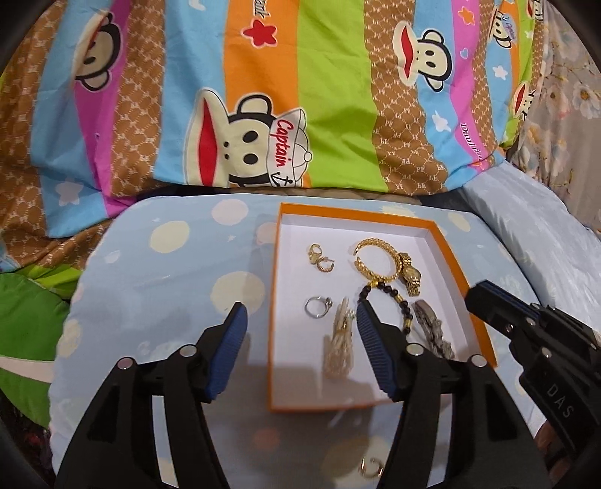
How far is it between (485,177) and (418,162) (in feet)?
0.818

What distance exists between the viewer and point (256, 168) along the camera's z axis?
0.344 m

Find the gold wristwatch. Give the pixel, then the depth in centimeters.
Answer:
(409, 273), 23.0 centimeters

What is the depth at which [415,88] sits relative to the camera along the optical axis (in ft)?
1.280

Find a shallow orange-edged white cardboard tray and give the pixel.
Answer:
(275,301)

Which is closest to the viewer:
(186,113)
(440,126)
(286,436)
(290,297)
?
(286,436)

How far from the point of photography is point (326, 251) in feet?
0.826

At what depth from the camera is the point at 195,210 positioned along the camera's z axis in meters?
0.274

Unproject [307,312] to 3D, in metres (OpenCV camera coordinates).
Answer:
(0.006, 0.060, 0.198)

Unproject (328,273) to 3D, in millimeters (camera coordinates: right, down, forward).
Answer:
(28, 29, 231)

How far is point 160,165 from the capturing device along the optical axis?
310mm

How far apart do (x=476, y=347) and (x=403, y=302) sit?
0.098 m

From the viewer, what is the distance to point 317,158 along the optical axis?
39.0 centimetres

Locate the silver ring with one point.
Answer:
(317,307)

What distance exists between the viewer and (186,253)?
0.225 metres

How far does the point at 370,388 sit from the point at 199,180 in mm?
357

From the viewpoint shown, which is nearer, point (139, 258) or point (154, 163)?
point (139, 258)

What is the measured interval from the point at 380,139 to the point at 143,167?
43.3 cm

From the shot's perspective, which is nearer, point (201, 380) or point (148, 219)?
point (201, 380)

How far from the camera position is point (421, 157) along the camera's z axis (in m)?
0.381
